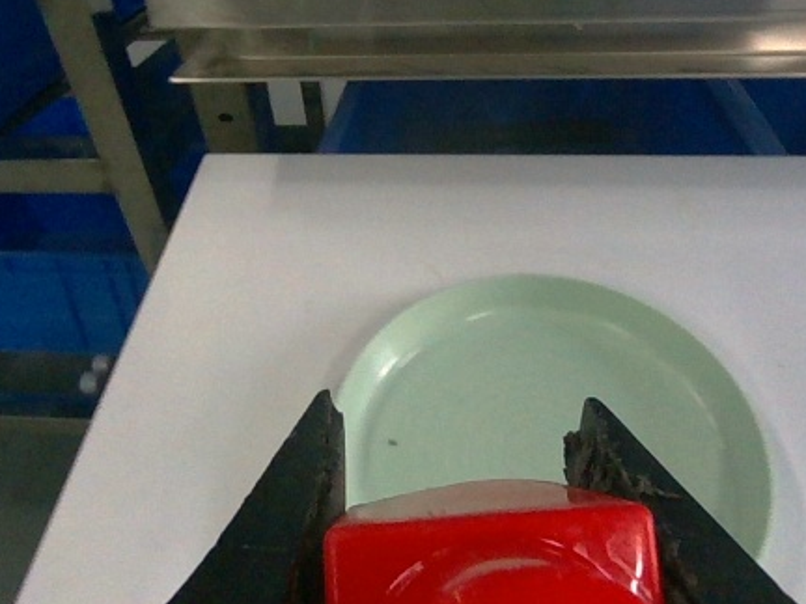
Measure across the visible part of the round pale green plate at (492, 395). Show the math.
True size ~ 17.9 cm
Opposite edges: (348, 378), (759, 429)
Size in pixels = sqrt((759 - 348)**2 + (429 - 378)**2) = 414 px
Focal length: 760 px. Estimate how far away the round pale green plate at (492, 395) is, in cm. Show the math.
Distance = focal length * true size / size in pixels = 760 * 17.9 / 414 = 32.9 cm
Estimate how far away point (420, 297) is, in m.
0.404
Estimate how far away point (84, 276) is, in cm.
92.5
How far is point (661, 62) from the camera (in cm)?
40.1
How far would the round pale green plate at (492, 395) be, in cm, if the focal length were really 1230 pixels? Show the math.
Distance = focal length * true size / size in pixels = 1230 * 17.9 / 414 = 53.2 cm
